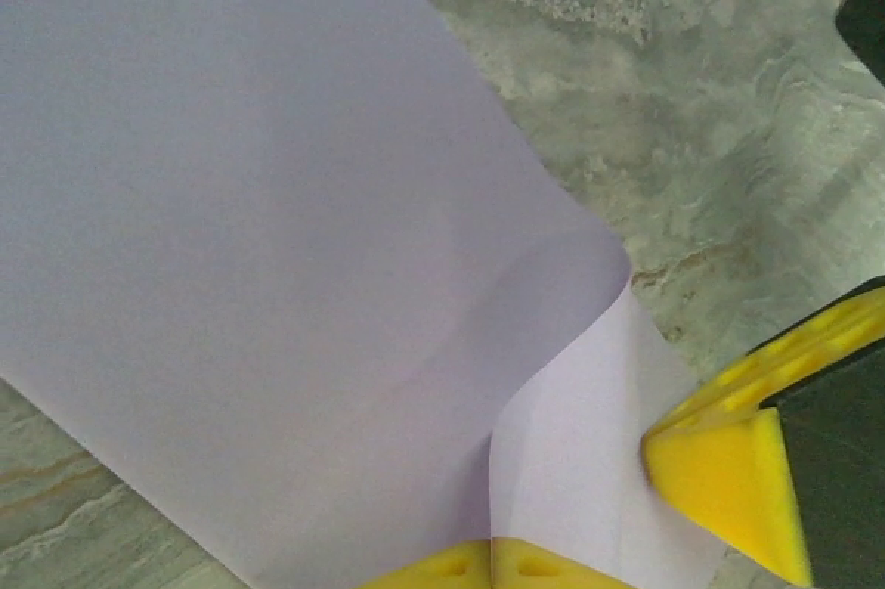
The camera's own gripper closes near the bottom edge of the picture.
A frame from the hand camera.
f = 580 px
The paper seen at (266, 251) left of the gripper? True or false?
True
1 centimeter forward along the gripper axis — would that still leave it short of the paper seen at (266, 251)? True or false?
True
